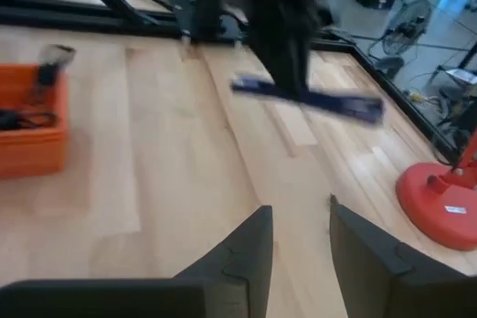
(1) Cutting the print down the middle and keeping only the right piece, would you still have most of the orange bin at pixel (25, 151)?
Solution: no
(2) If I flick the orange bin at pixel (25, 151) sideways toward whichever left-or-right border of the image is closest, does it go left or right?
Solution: left
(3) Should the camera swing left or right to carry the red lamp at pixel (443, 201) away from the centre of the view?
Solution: left
